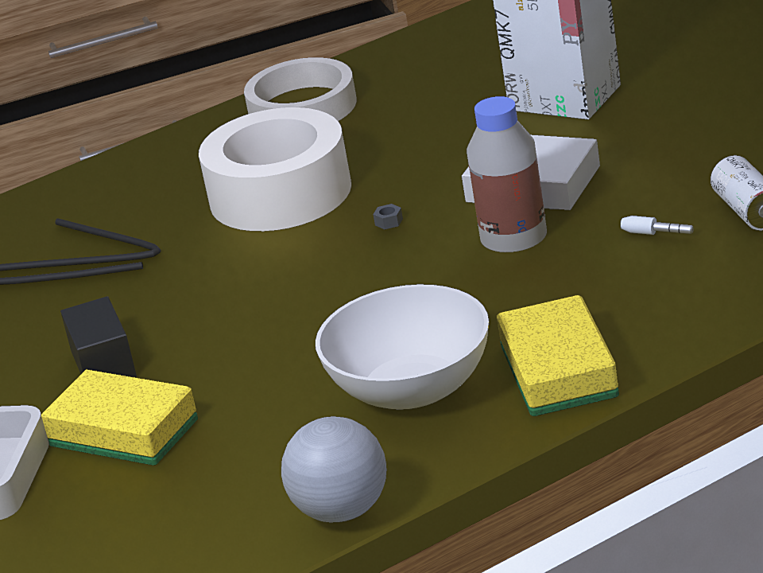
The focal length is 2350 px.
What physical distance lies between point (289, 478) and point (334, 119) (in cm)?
47.8

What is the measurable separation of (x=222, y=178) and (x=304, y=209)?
68 millimetres

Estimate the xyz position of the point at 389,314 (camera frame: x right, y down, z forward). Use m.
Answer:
(0.005, 0.020, 1.645)

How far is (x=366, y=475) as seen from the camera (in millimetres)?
1461

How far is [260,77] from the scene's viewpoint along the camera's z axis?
6.619ft

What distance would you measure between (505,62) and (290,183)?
0.743ft

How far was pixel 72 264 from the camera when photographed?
1.834m

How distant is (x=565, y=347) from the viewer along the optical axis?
157.6cm

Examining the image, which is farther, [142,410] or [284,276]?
[284,276]

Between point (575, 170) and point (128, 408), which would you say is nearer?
point (128, 408)

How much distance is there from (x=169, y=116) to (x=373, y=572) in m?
1.948

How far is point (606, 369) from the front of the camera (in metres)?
1.552

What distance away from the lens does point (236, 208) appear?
1.833 m

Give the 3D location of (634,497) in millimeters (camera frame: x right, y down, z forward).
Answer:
(121, 101, 1123)

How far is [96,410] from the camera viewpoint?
160.0 cm

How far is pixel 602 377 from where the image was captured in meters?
1.555

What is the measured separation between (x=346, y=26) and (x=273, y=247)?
1791 mm

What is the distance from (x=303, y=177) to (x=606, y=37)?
28.9 centimetres

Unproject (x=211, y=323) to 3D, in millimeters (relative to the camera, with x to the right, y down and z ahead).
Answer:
(-125, 27, 1728)

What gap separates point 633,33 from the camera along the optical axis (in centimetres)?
203.3

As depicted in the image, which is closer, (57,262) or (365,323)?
(365,323)
